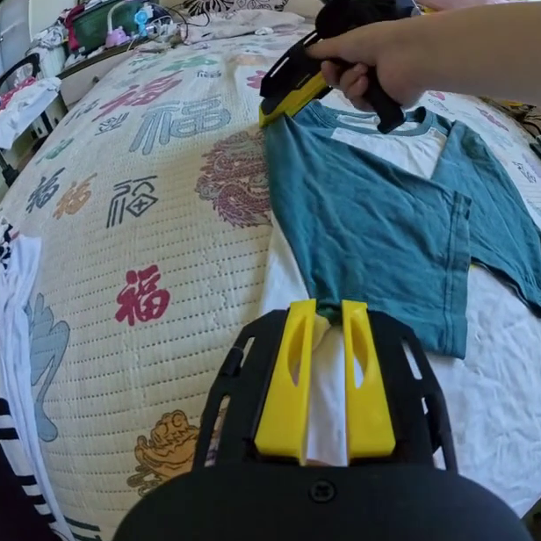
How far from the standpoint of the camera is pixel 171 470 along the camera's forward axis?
12.9 cm

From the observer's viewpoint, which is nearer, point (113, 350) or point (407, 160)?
point (113, 350)

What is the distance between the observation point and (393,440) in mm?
51

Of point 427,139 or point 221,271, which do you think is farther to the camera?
point 427,139

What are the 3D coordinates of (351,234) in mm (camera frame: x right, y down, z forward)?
(71, -33, 212)

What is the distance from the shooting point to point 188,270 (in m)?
0.204

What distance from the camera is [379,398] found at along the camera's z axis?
2.54 inches

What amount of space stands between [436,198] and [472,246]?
70 mm

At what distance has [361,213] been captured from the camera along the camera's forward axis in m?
0.224

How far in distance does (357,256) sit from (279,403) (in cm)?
15.9

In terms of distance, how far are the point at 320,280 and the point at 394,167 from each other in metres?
0.176

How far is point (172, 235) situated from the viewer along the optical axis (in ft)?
0.733

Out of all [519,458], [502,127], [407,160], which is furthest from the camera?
[502,127]

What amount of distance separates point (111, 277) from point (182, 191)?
11.0 cm

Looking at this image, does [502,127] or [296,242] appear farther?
[502,127]

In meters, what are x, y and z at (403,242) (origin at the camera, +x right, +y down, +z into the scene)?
(0.121, -0.028, 0.205)

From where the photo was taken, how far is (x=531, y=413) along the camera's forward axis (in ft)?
0.367

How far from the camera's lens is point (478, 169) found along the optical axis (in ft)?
0.876

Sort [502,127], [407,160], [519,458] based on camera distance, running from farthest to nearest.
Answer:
[502,127] → [407,160] → [519,458]

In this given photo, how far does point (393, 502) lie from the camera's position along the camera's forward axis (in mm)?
33

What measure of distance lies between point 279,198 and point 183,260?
0.102 m

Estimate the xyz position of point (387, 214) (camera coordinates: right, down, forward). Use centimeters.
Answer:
(11.3, -5.8, 22.2)

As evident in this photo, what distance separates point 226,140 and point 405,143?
24.6cm
